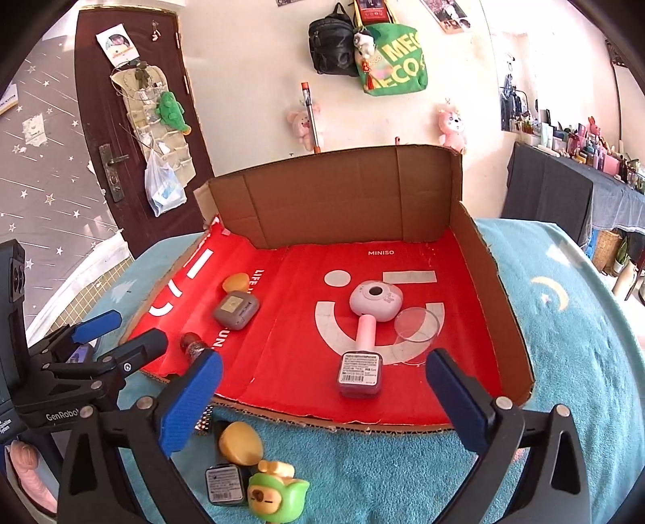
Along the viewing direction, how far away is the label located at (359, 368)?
Around 18.3 cm.
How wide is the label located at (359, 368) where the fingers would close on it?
Just about 3.0 cm.
